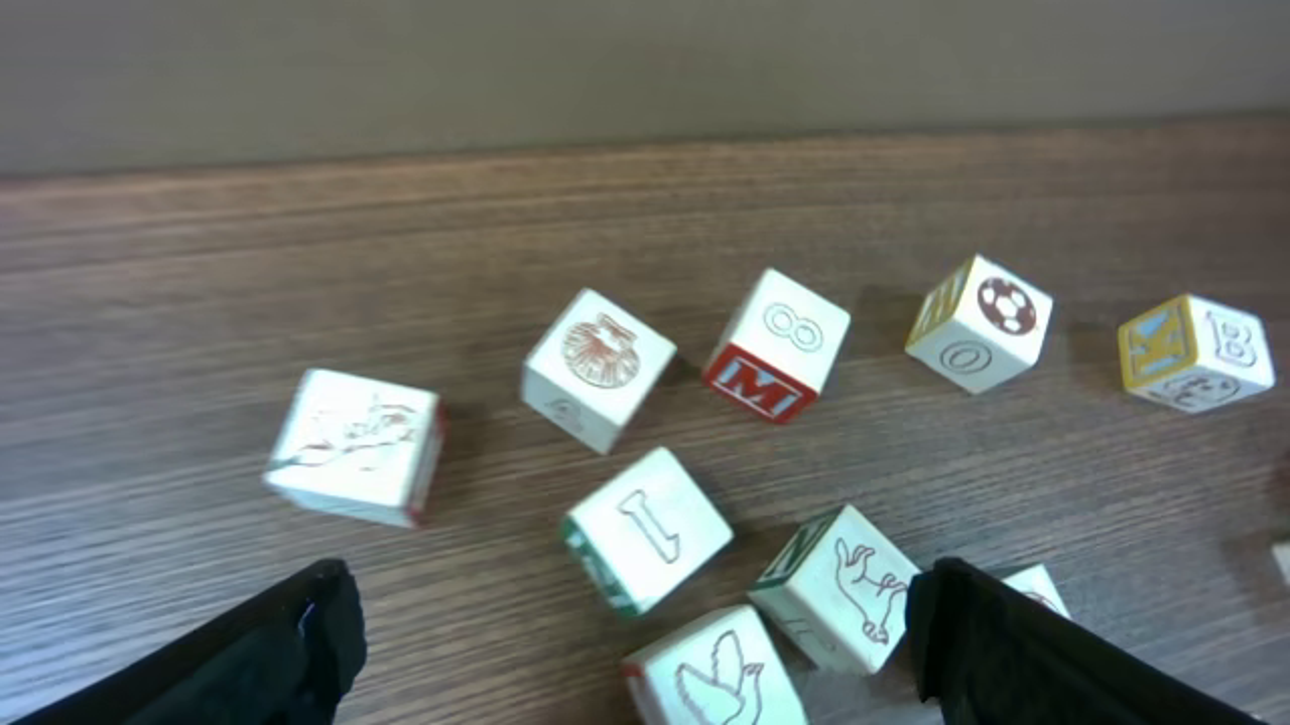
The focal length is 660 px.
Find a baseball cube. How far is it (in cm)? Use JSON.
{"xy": [1194, 345], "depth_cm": 23.2}
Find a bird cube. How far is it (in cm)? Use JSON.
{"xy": [641, 530], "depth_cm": 16.6}
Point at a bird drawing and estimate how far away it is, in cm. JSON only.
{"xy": [722, 693], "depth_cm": 15.5}
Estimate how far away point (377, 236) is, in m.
0.219
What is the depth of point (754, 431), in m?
0.217
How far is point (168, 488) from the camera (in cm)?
17.5
